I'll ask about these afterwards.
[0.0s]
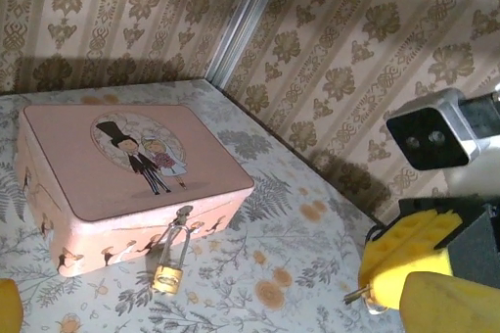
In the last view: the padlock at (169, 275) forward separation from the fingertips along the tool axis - 0.24 m.
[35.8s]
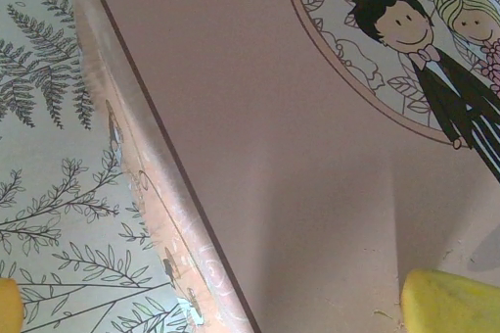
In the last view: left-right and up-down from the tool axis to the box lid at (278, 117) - 0.02 m right; 0.03 m up.
